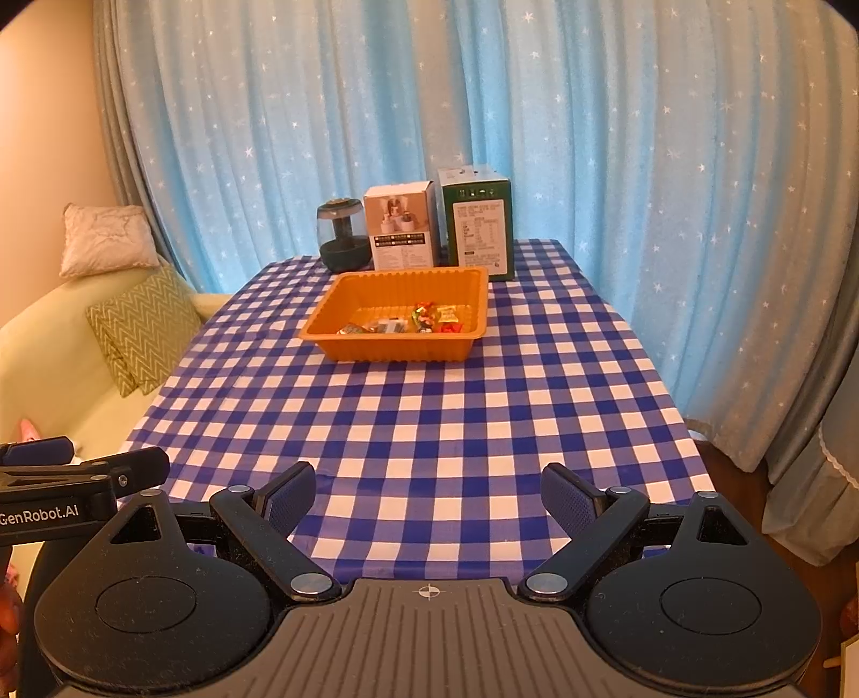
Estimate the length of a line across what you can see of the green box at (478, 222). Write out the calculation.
Physical size ≈ 12.5 cm
Edge pixels: (446, 224), (512, 221)
Apparent size = √((512 − 446)² + (224 − 221)²) = 66 px
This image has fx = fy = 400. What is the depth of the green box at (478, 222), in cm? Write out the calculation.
Distance from the camera = focal length × physical size ÷ apparent size = 400 × 12.5 ÷ 66 = 75.8 cm
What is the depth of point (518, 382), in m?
0.541
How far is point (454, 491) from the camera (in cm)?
41.1
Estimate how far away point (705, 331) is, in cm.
100.0
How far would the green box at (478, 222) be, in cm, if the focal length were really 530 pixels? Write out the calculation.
Distance from the camera = focal length × physical size ÷ apparent size = 530 × 12.5 ÷ 66 = 100.4 cm
